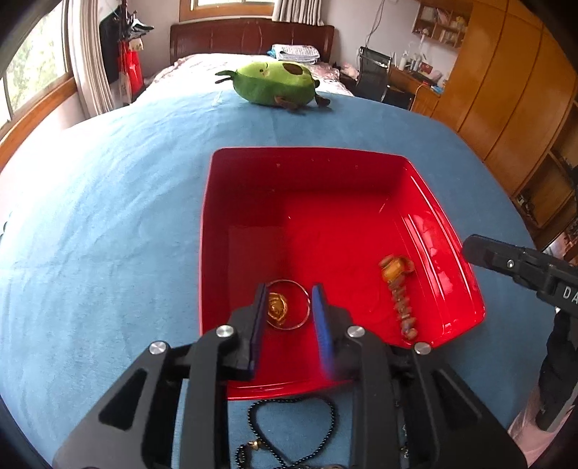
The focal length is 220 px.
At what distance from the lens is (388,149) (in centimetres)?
38.7

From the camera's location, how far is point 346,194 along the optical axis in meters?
0.295

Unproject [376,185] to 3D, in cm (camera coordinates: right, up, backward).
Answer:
(12.2, 7.4, -29.1)

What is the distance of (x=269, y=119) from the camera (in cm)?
39.0

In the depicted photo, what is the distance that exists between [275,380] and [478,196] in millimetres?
552

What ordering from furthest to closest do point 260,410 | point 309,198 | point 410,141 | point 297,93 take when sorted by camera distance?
point 410,141
point 297,93
point 309,198
point 260,410

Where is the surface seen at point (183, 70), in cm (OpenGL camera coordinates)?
(-97.9, 154.6, -143.7)

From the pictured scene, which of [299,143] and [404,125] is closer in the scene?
[299,143]

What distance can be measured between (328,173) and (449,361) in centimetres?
28.1

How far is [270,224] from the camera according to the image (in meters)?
0.254

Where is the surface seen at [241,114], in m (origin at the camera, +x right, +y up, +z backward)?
(-0.097, 0.247, -0.392)

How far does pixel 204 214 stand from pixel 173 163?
0.190 meters

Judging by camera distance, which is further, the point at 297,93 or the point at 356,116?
the point at 356,116

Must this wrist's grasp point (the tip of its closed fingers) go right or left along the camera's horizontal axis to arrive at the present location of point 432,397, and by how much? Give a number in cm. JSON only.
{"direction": "right", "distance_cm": 4.3}

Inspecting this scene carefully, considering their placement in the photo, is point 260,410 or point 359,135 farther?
point 359,135

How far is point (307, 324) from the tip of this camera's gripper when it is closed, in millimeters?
81

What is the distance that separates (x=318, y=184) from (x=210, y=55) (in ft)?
7.652

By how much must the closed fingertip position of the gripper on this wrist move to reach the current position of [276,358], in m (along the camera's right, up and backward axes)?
(-0.011, -0.071, -0.043)

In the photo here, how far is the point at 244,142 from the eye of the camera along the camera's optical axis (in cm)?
33.4

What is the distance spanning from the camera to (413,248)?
10.25 inches

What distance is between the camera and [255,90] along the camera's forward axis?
1.265ft

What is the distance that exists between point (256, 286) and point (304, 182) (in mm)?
143

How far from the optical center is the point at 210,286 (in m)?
0.164

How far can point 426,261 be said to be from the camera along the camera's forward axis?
0.796 ft

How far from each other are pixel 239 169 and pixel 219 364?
0.705 ft

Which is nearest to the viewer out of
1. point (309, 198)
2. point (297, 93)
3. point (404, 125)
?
point (309, 198)

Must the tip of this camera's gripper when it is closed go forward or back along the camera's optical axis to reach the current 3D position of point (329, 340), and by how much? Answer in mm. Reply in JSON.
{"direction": "back", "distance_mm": 53}
